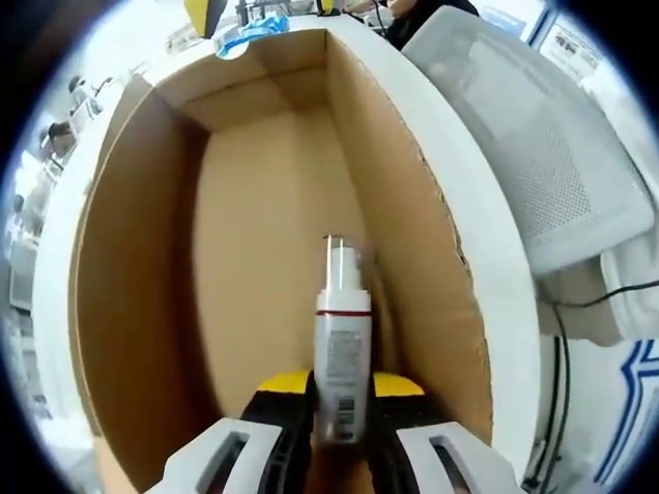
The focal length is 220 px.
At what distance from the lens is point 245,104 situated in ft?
0.534

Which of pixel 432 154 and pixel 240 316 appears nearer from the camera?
pixel 240 316

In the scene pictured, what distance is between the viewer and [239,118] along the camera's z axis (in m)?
0.177

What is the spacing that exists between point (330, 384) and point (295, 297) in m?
0.060

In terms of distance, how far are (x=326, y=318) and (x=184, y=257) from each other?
121 mm

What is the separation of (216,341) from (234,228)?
0.260 feet

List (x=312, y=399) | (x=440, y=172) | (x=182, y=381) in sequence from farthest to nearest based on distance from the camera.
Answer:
(x=440, y=172) > (x=182, y=381) > (x=312, y=399)

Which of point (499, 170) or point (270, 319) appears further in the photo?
point (499, 170)

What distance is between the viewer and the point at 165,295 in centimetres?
11.8

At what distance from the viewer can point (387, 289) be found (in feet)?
0.400

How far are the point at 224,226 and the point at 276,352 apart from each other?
0.312 ft

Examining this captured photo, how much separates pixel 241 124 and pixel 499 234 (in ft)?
0.855

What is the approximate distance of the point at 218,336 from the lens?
12.3 cm

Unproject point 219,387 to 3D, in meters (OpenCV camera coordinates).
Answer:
(-0.076, 0.092, 0.111)

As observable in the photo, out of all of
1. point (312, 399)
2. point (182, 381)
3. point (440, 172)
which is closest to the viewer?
point (312, 399)

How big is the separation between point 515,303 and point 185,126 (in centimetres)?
33.8

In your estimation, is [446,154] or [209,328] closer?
[209,328]

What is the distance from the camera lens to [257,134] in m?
0.176

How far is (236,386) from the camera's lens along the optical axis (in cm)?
11.2

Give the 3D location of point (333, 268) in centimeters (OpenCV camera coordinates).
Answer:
(0.2, 1.1, 10.6)

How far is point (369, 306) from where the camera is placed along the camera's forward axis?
0.098 meters

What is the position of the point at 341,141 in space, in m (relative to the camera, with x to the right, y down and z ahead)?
(0.008, -0.085, 0.160)

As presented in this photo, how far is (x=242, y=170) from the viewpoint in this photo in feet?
0.532
